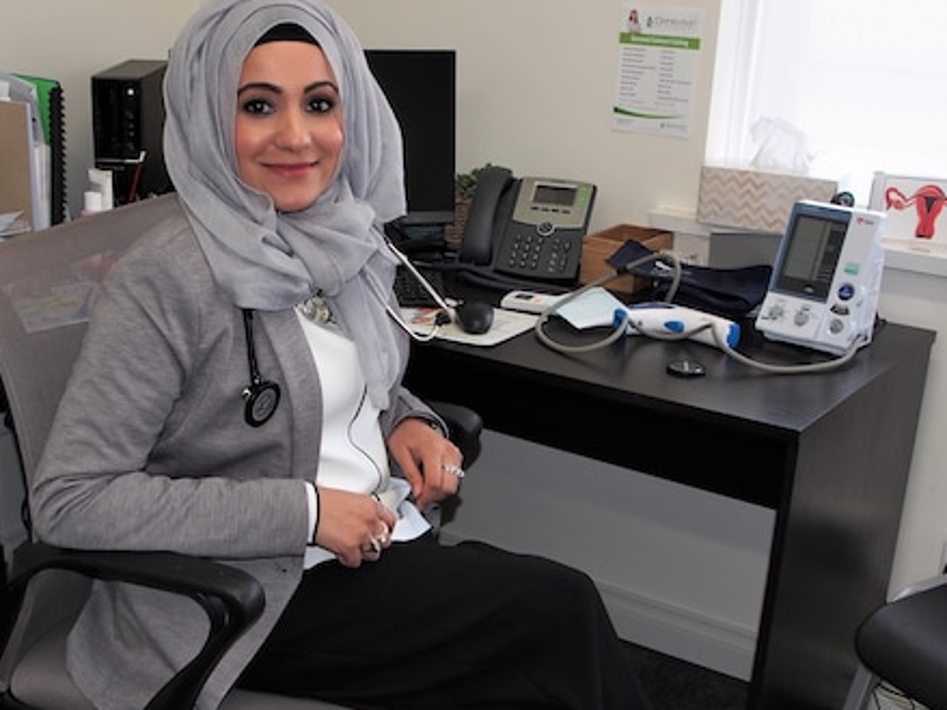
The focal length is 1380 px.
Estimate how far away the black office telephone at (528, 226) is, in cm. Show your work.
Edges: (467, 215), (586, 235)
True size across the view ~ 21.5 cm
Size in the image = sqrt((586 - 467)**2 + (235 - 215)**2) = 121 px
Distance from the camera = focal length * true size / size in the image = 1380 * 21.5 / 121 = 245.2 cm
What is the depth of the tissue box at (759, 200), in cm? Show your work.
Edges: (698, 178), (836, 194)
True size across the view ~ 23.0 cm
Size in the image = sqrt((836 - 698)**2 + (194 - 178)**2) = 139 px
Distance from the camera = focal length * true size / size in the image = 1380 * 23.0 / 139 = 228.3 cm
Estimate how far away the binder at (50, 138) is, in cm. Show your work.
Edges: (29, 75), (61, 222)
True size across the view ~ 25.8 cm
Size in the image = sqrt((61 - 29)**2 + (222 - 75)**2) = 150 px
Distance from the camera = focal length * true size / size in the image = 1380 * 25.8 / 150 = 237.4 cm
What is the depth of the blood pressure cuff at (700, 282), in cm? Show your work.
Edges: (607, 261), (767, 290)
True size across the view ~ 26.4 cm
Size in the image = sqrt((767 - 607)**2 + (290 - 261)**2) = 163 px
Distance from the camera = focal length * true size / size in the image = 1380 * 26.4 / 163 = 223.5 cm
